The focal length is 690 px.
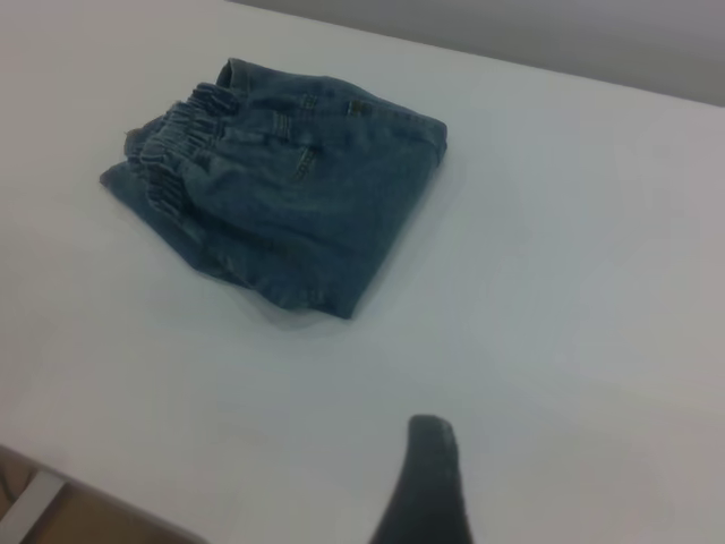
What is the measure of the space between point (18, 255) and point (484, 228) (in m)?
0.386

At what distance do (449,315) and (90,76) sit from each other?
1.560ft

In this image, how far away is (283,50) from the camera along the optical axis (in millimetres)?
783

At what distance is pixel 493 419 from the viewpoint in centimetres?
47.4

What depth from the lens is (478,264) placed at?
0.562m

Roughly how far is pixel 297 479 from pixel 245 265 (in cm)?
15.8

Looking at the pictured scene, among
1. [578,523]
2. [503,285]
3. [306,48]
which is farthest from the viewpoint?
[306,48]

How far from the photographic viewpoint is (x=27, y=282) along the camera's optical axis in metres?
0.550

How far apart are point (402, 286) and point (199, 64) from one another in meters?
0.385

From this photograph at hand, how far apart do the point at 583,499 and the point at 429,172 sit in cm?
29.4

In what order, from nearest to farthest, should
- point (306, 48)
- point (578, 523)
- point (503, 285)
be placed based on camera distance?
point (578, 523) < point (503, 285) < point (306, 48)

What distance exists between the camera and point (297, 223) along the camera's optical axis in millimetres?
514

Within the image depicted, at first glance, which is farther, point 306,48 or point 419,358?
point 306,48

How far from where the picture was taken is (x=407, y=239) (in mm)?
580

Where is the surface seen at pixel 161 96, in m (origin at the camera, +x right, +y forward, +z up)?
(-0.202, 0.718, 0.188)

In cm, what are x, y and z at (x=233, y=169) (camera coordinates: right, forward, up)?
(-9.4, 52.7, 8.3)

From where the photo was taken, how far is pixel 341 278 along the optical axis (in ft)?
1.669

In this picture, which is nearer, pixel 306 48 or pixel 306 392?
pixel 306 392

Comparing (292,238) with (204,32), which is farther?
(204,32)

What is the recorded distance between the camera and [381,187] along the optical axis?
567 mm

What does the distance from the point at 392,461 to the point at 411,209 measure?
221mm

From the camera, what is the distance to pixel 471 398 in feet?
1.586

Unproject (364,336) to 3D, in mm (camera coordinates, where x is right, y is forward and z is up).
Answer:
(6, 516, -43)
